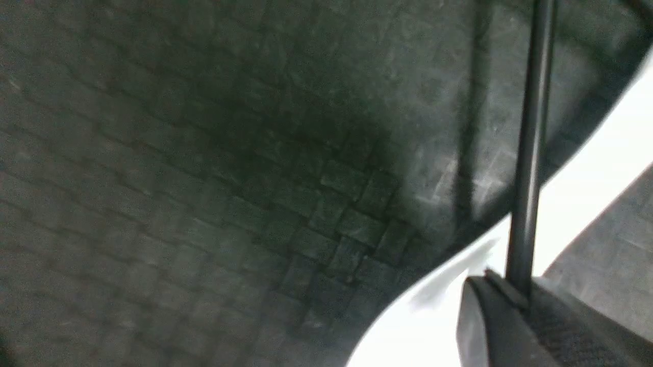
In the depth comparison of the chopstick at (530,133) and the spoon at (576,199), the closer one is the chopstick.
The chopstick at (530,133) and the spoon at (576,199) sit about 4.7 centimetres from each other.
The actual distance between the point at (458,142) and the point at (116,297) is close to 11.6 centimetres.
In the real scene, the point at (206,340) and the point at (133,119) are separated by 7.2 centimetres, point to point.
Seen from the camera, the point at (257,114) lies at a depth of 13.6 centimetres.
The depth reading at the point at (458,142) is 13.6 centimetres.
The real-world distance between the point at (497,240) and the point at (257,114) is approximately 8.1 centimetres.
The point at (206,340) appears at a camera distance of 14.7 centimetres.
